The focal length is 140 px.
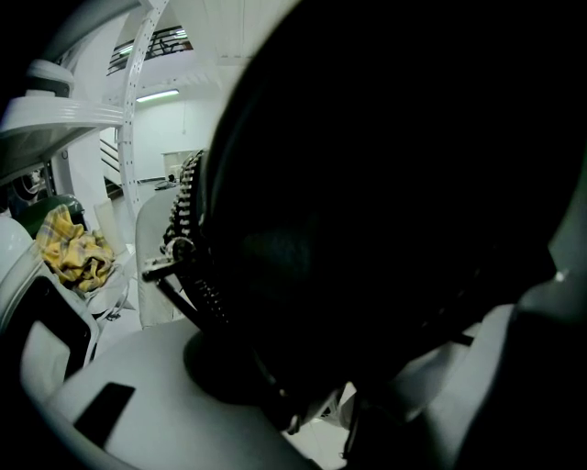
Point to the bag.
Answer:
[386, 183]

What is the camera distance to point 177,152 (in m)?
2.65

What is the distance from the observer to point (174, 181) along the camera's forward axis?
8.207ft
